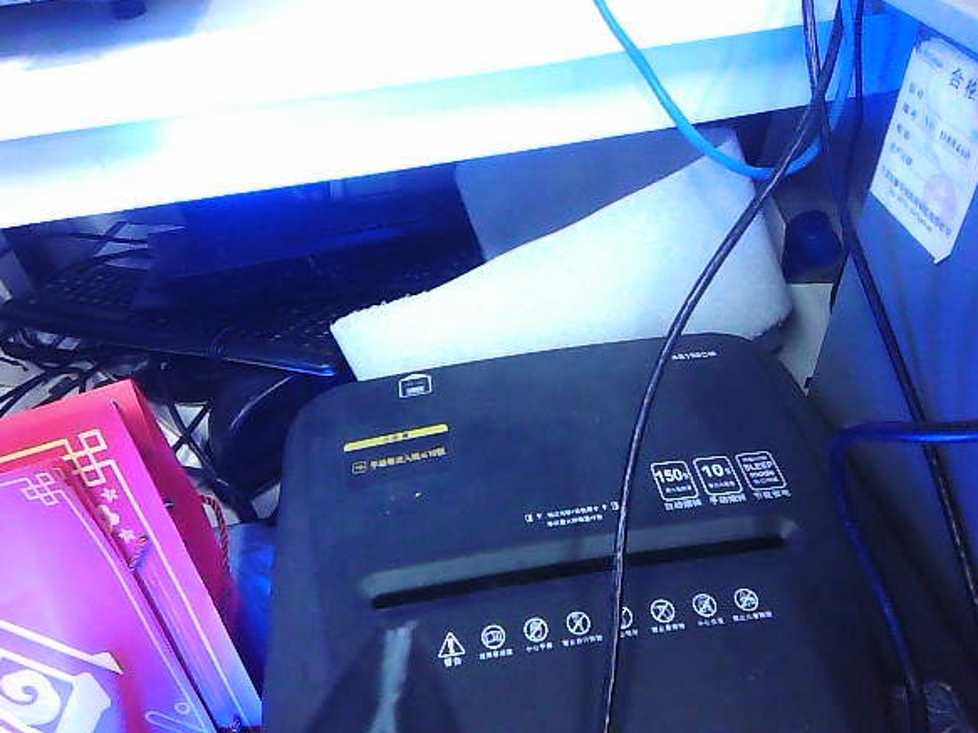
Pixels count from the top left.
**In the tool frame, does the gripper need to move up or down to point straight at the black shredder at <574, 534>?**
Down

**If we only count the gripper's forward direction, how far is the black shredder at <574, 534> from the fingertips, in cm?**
Roughly 24.6 cm

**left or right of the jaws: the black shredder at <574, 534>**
Right

